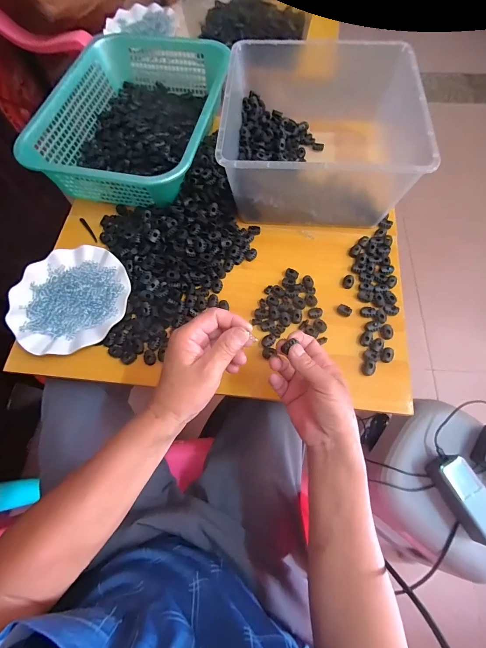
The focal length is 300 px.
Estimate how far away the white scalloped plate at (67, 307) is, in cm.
47.9
